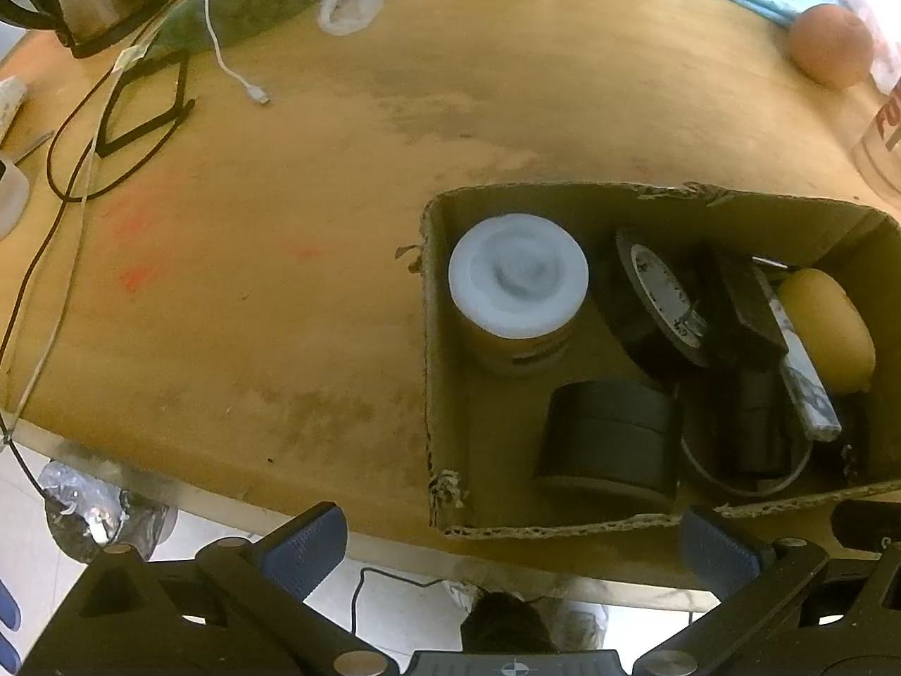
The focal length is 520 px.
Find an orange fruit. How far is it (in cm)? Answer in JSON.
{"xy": [833, 42], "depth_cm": 29.6}
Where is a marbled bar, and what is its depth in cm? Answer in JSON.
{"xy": [807, 384], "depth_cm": 19.5}
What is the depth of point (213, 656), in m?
0.056
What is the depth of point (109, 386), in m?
0.248
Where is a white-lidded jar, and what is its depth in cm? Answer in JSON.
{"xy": [517, 286], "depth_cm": 20.0}
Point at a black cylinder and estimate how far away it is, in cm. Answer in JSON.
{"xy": [607, 434], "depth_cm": 18.9}
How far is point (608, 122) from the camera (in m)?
0.309
